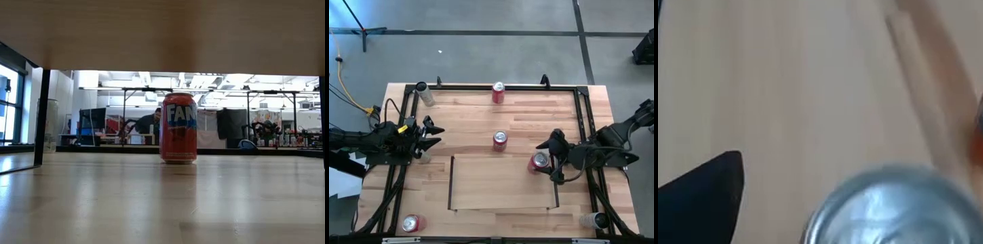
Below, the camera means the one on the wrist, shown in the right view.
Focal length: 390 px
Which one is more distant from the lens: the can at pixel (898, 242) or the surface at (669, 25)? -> the surface at (669, 25)
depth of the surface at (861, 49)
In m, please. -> around 0.302 metres
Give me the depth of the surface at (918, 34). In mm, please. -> around 494 millimetres
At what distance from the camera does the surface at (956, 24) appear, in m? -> around 0.492 metres
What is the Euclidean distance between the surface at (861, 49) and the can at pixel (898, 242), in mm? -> around 215 millimetres
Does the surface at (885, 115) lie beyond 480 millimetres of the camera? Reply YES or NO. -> NO
